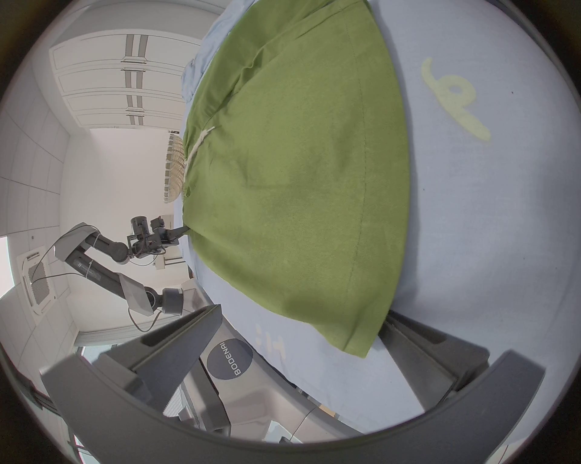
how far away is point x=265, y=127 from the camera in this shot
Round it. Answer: 13 cm, roughly.
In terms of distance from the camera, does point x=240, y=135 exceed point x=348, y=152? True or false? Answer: True
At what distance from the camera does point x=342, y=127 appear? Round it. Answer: 8 cm from the camera.
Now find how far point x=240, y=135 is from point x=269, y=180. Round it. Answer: approx 9 cm
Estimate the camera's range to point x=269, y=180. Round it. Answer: 12 cm.
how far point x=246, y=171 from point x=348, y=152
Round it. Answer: About 10 cm.
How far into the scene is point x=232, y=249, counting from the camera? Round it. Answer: 16 cm or so.
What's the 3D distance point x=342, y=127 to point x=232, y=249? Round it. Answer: Looks like 15 cm.
